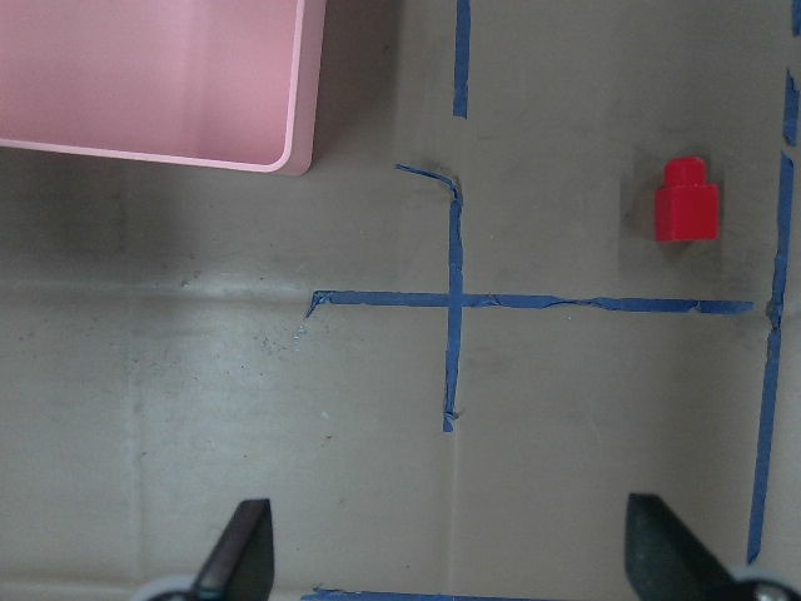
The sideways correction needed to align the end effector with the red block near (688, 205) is 7.2 in to the right.
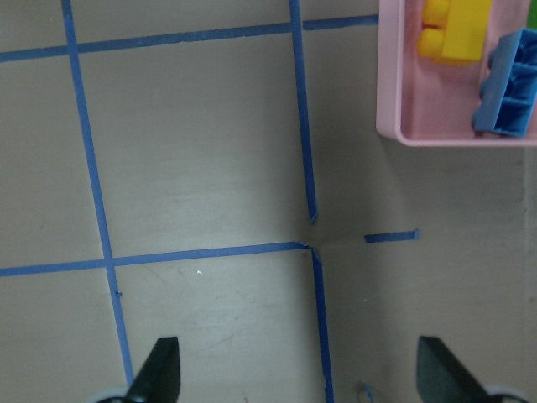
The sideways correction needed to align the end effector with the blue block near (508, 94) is 8.8 in to the right.
